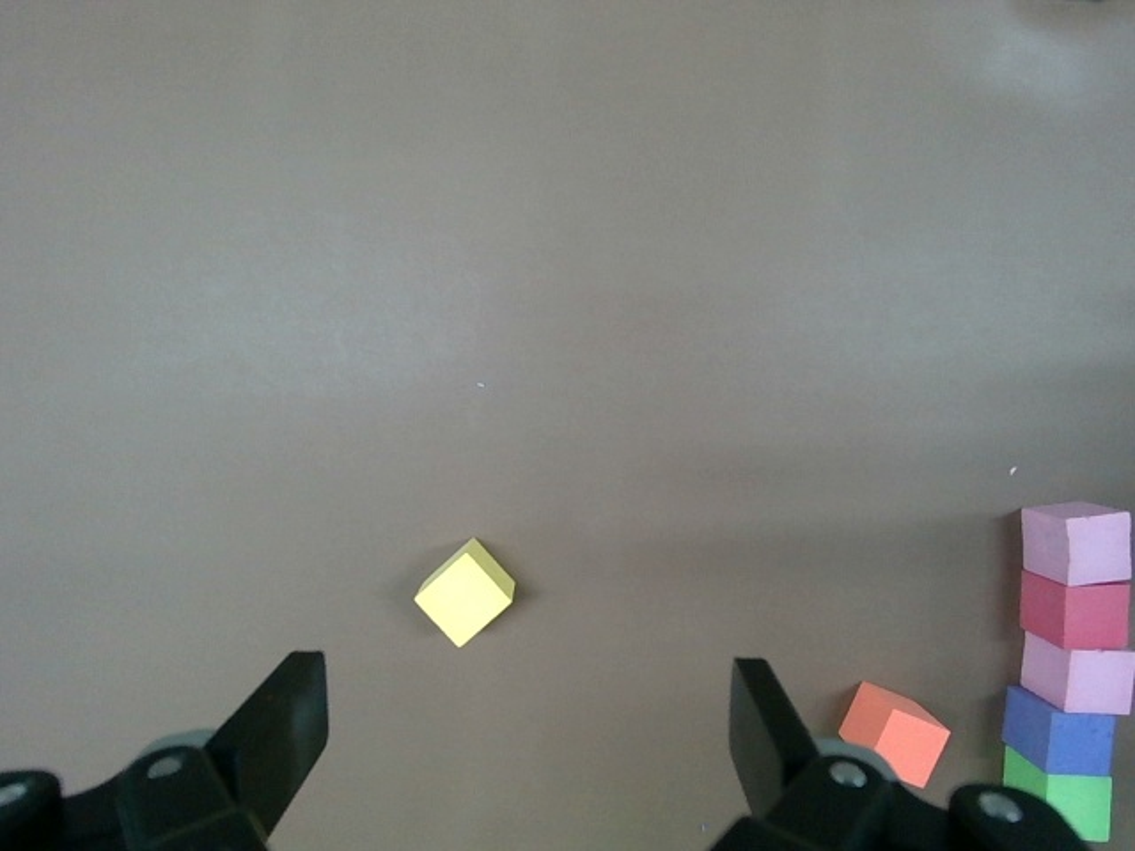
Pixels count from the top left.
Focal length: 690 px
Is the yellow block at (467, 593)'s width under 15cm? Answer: Yep.
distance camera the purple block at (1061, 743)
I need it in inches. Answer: From the lens, the purple block at (1061, 743) is about 25.0in away.
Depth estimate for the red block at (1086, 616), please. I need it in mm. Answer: The z-distance from the camera to the red block at (1086, 616) is 625mm.
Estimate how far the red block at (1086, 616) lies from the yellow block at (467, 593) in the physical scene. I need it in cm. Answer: The distance of the yellow block at (467, 593) from the red block at (1086, 616) is about 56.4cm.
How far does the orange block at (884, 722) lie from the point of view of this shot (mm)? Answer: The range from the camera to the orange block at (884, 722) is 627mm.
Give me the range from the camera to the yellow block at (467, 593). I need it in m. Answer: Seen from the camera, the yellow block at (467, 593) lies at a depth of 0.602m.
